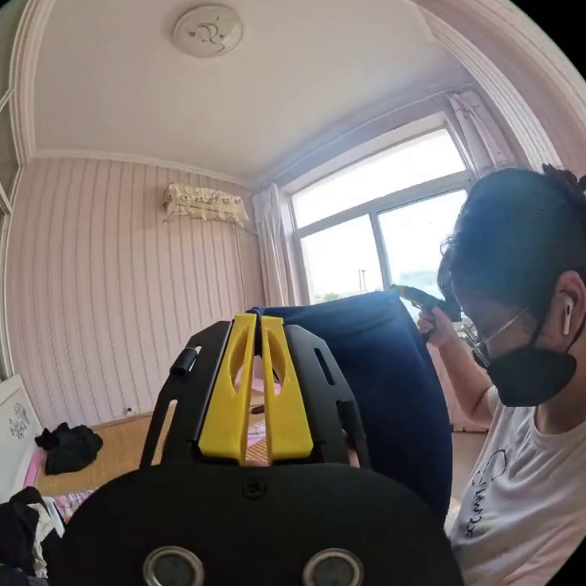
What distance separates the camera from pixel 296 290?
282.8 centimetres

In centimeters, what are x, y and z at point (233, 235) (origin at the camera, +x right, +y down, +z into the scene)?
(-69.8, -70.3, 257.6)

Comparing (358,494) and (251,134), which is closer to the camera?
(358,494)

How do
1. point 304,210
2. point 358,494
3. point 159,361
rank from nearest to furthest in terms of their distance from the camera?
point 358,494 → point 159,361 → point 304,210

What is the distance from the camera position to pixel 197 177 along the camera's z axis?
2.272 m

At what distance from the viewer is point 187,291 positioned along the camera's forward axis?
2.043 metres

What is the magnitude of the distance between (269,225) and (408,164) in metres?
1.760

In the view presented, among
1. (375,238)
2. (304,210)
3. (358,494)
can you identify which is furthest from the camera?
(304,210)

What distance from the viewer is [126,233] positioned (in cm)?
162.0

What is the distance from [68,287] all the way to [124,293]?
0.494 meters

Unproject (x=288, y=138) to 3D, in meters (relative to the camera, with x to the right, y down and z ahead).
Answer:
(-0.001, -1.703, 2.164)

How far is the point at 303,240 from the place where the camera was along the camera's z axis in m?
2.924

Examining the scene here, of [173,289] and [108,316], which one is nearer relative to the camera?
[108,316]

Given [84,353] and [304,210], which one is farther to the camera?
[304,210]

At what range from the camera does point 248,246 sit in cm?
274.5

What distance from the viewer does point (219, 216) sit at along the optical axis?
92.19 inches

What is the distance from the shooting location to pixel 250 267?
2.730 m

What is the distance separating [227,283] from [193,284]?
42.2 cm

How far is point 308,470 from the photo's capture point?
4.7 cm

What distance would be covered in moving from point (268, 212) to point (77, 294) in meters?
2.266

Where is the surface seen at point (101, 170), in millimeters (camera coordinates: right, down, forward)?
(-1740, -1224, 1429)

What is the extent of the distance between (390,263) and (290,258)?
3.946 ft

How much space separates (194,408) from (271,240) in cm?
277.1
